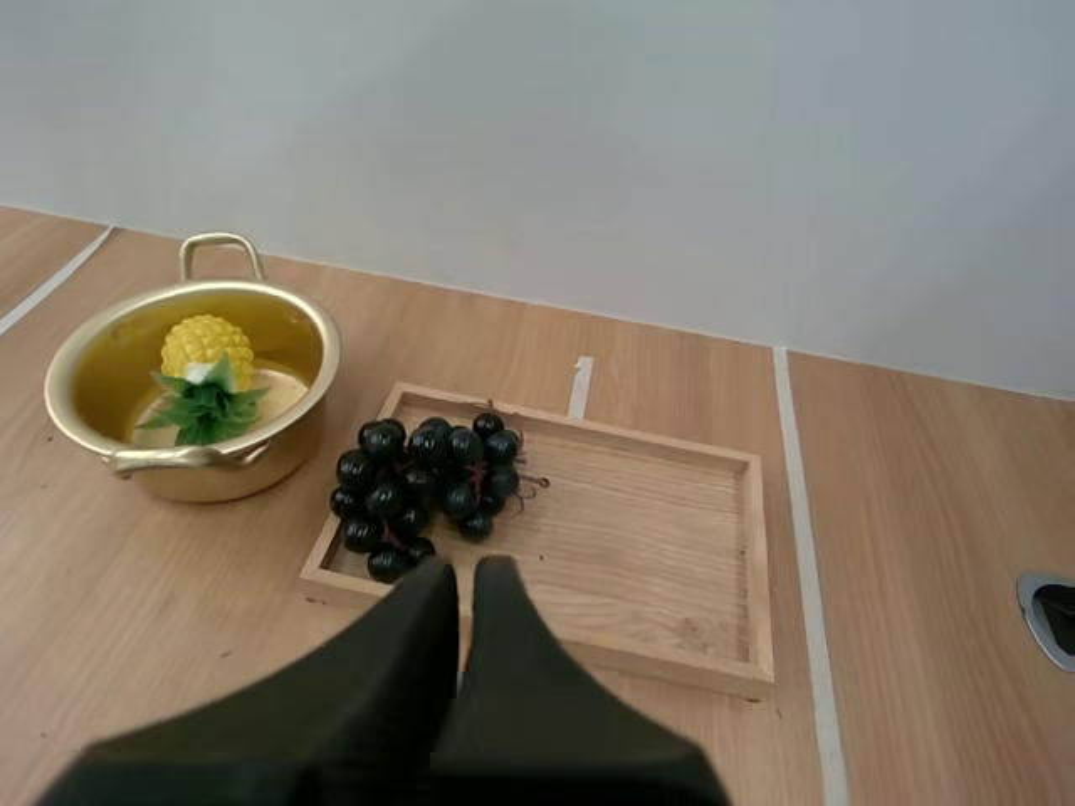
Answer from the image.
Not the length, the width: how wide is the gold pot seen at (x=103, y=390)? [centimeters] 16.2
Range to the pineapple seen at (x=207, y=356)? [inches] 16.6
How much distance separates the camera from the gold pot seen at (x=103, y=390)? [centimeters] 41.5
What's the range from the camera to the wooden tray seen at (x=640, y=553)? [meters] 0.406
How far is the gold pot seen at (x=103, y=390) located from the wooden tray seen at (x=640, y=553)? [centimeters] 35.9
